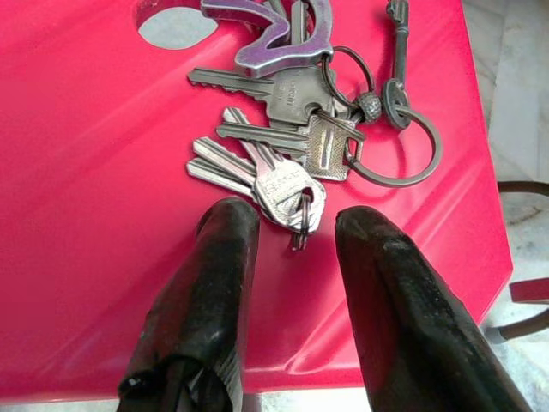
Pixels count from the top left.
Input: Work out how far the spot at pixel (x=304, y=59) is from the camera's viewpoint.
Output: 0.12 metres
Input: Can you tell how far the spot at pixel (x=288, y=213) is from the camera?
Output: 0.11 metres
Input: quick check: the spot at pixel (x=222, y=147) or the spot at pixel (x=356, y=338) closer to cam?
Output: the spot at pixel (x=356, y=338)
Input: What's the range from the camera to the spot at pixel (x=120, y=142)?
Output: 0.11 metres
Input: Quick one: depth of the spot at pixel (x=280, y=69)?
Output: 0.12 metres
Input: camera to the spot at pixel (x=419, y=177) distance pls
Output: 0.12 metres
